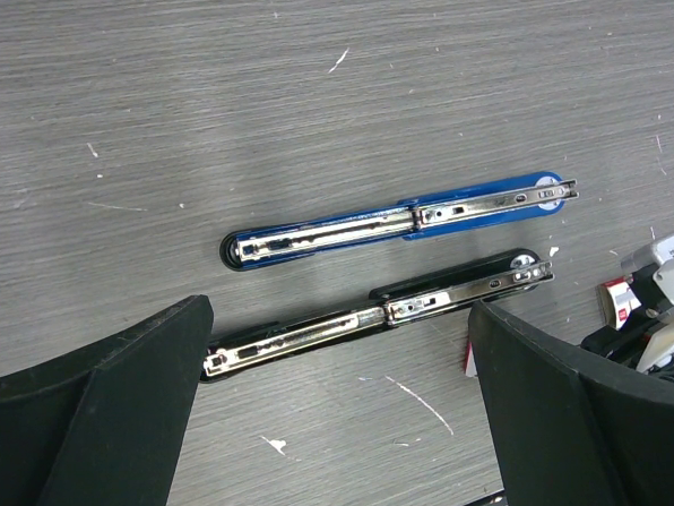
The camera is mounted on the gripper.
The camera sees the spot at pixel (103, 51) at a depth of twelve inches.
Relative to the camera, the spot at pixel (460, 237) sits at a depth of fourteen inches.
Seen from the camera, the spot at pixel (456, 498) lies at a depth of fourteen inches.
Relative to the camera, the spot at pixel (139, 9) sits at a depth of twelve inches.
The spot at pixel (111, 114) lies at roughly twelve inches from the camera.
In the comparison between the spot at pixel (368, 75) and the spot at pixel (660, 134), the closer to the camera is the spot at pixel (368, 75).
